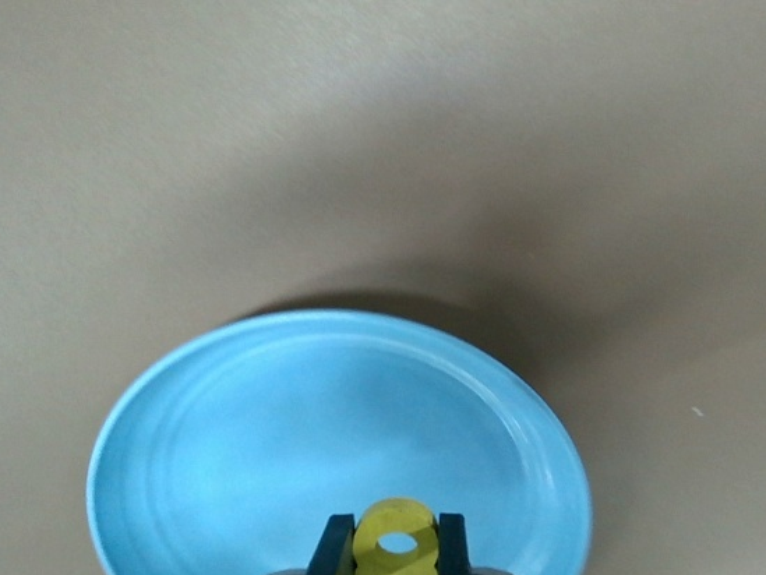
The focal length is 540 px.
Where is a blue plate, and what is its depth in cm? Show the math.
Pixel: (289, 419)
Opposite edges: (92, 463), (574, 452)
Size in the image = √((574 - 92)² + (463 - 452)²) = 482 px
Real size ≈ 17.5 cm
Depth = focal length · real size / size in the image = 540 · 17.5 / 482 = 19.6 cm
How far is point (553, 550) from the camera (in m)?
0.227
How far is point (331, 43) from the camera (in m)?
0.168
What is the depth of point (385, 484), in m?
0.224
